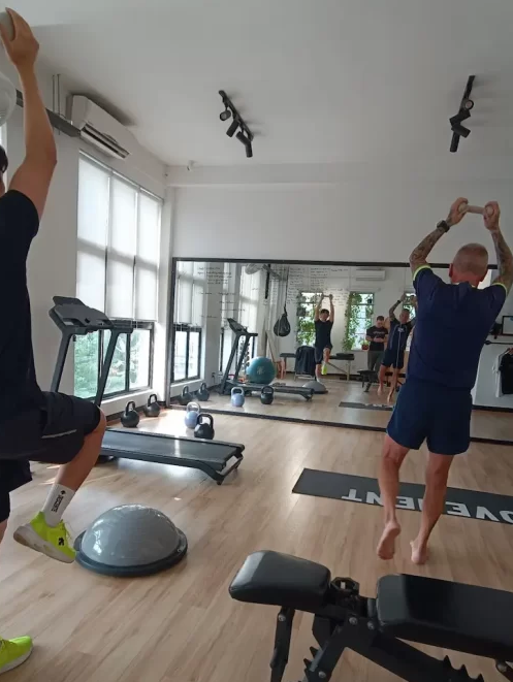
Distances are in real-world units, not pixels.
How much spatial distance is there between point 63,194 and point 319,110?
2.22m

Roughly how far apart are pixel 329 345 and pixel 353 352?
0.52 meters

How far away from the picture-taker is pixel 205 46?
11.5 ft

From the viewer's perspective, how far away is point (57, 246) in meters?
4.13

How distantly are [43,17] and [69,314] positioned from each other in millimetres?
1704

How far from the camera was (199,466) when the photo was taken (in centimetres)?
347

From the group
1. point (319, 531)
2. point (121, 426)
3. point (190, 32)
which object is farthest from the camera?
point (121, 426)

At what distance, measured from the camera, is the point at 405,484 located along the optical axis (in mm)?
3802

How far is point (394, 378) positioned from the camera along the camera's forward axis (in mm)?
7537

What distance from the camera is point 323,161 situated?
18.9 feet

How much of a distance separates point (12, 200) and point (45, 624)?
147 cm

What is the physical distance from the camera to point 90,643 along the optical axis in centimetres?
166

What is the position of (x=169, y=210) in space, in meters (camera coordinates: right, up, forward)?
(-1.05, 1.53, 6.25)

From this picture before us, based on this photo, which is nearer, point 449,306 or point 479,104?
point 449,306

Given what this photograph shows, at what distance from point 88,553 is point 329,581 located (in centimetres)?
128

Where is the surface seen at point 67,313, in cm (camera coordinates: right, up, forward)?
(-133, 18, 357)

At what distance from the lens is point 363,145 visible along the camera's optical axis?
17.2 feet

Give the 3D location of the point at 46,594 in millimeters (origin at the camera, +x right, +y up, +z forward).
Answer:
(-842, -1022, 1936)

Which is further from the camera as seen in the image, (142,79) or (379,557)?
(142,79)

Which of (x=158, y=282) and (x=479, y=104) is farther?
(x=158, y=282)

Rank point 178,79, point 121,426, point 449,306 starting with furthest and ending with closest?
point 121,426 > point 178,79 > point 449,306

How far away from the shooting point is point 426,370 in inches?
93.5

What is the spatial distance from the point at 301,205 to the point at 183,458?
3523mm
